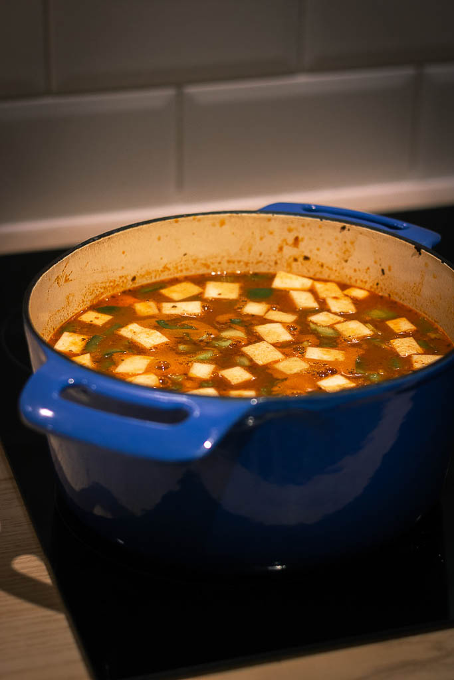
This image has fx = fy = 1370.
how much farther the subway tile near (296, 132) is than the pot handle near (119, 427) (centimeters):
48.9
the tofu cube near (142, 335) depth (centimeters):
84.7
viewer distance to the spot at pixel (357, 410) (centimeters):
68.8
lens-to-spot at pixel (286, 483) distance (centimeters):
70.0
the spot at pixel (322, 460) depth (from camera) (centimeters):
69.8
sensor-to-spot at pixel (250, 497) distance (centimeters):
70.2
